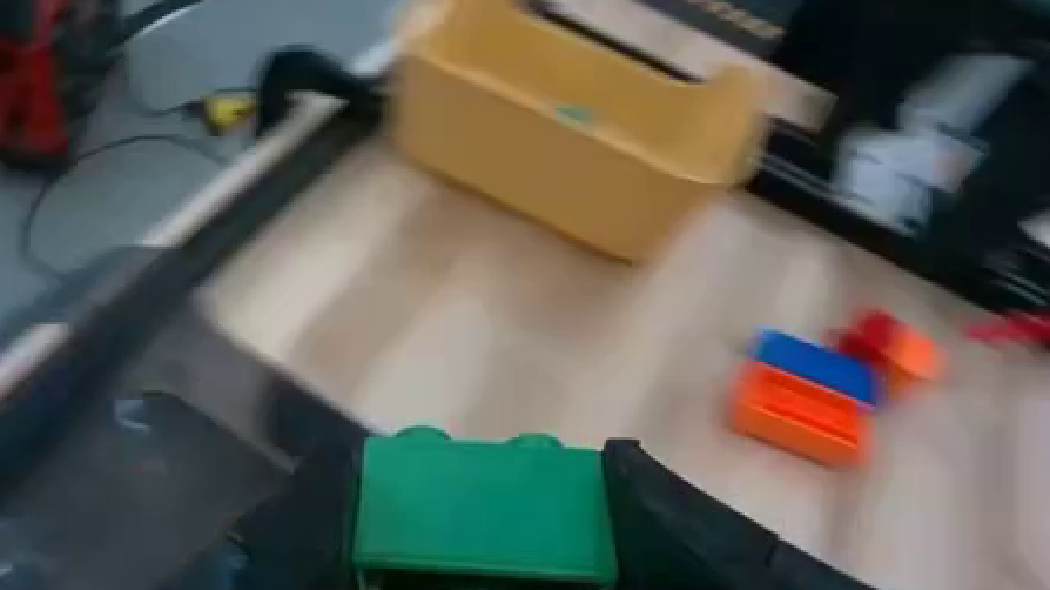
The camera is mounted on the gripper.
Q: Looking at this photo, what's the depth of the small green cube?
A: approximately 93 millimeters
Q: Judging by the image, how wide do you think the orange block at pixel 790,412 is?
A: approximately 37 millimeters
Q: I'd like the real length of the orange block at pixel 790,412, please.
A: approximately 67 millimeters
Q: How far is the orange block at pixel 790,412 located from the small green cube at pixel 482,520?
A: approximately 340 millimeters
